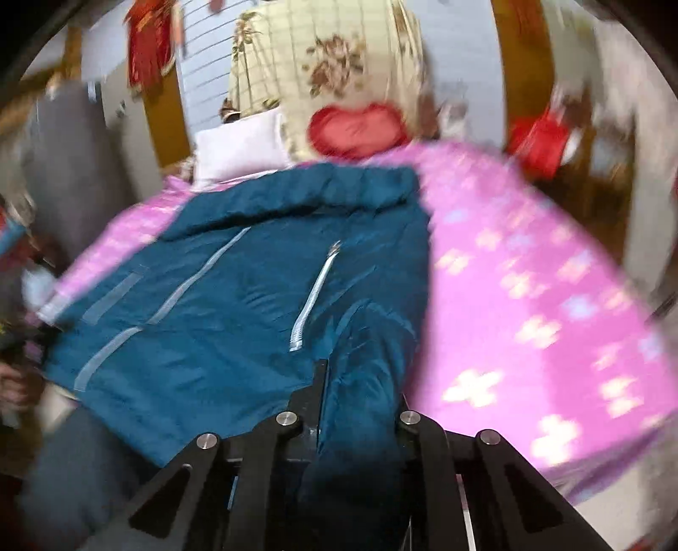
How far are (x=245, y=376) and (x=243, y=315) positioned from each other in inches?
2.77

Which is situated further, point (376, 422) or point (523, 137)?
point (523, 137)

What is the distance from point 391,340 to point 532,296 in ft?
0.669

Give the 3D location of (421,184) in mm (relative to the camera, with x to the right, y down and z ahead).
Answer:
(186, -269, 543)

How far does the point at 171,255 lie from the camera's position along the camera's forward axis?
1.196 ft

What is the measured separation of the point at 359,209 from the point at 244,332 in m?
0.248

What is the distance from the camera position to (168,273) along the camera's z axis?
31.9 centimetres

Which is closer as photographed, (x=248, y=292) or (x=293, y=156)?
(x=248, y=292)

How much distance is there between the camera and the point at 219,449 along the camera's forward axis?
6.1 cm

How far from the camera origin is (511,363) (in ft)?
0.569

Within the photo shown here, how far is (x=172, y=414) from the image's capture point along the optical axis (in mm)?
146

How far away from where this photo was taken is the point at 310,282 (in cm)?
25.2

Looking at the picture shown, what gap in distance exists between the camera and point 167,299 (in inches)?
10.24

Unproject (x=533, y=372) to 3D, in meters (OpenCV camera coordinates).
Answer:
(0.153, 0.057, 0.162)

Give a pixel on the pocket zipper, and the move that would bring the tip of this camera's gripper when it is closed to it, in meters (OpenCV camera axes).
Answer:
[314,293], offset (-0.026, -0.044, 0.109)

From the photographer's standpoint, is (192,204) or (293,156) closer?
(192,204)

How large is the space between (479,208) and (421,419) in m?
0.457

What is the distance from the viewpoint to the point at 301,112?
98.5cm
